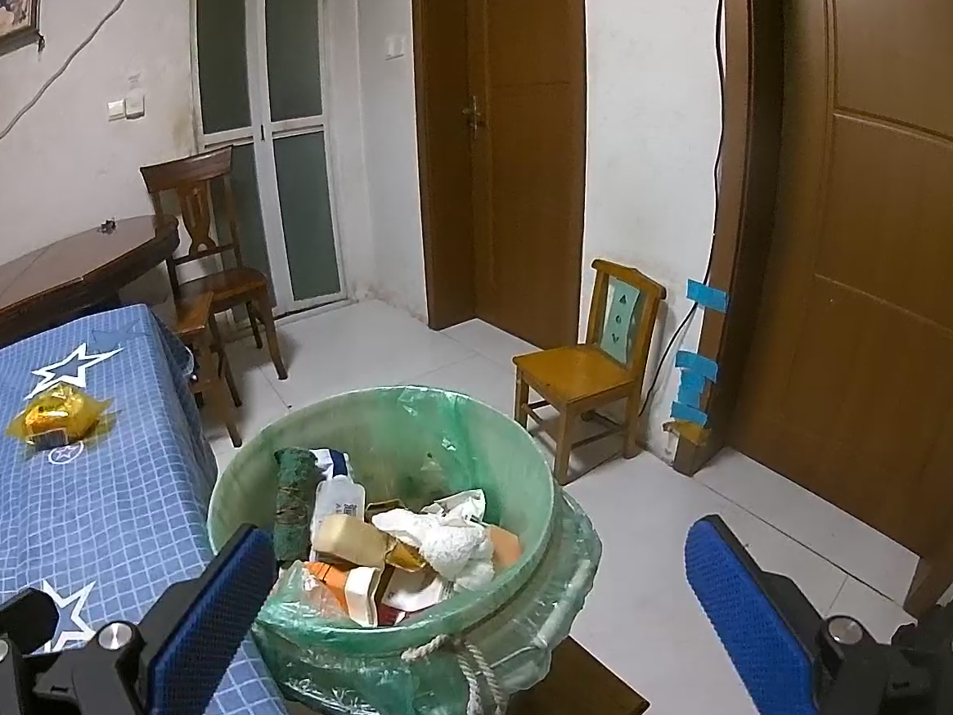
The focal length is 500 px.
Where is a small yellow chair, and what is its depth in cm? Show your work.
Location: (592, 357)
Edges: (513, 359), (643, 381)
Size in pixels = √((643 - 513)² + (381 - 359)²) = 132 px
Physical size ≈ 36.1 cm
Distance = focal length · physical size / size in pixels = 500 · 36.1 / 132 = 136.7 cm
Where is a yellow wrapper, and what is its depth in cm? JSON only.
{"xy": [60, 419], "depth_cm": 33.1}
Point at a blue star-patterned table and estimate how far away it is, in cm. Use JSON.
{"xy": [93, 505], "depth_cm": 27.4}
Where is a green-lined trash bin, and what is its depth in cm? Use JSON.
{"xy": [519, 472], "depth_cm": 36.1}
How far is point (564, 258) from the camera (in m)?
1.75
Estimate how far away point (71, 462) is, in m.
0.32
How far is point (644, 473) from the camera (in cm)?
134.3
